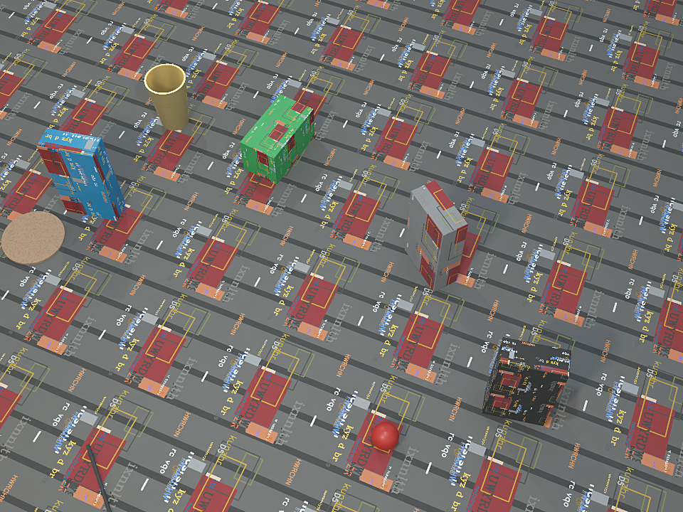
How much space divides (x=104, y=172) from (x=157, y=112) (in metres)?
0.207

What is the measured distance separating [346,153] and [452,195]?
0.663ft

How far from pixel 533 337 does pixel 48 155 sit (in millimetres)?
795

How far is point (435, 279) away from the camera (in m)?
1.356

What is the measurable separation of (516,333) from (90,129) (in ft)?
2.718

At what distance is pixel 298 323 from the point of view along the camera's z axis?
1359 millimetres

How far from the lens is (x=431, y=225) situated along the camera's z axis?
4.178 ft

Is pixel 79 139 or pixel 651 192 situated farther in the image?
pixel 651 192

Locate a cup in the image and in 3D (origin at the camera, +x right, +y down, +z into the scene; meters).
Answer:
(171, 102), at (-0.290, -0.262, 1.492)

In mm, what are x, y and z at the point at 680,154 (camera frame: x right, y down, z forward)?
(593, -177, 1532)

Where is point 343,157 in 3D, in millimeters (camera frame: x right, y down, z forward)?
(4, -172, 1532)

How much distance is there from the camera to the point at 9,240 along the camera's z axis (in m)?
1.439

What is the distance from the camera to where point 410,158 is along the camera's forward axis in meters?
1.530

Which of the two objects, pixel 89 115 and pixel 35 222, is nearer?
pixel 35 222

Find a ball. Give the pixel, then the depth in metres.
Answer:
(385,436), 1.221 metres

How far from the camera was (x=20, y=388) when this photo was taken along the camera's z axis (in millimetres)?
1303

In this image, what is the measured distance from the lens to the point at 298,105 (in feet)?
4.920

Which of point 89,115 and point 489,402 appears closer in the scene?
point 489,402

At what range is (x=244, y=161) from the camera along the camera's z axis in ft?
4.916
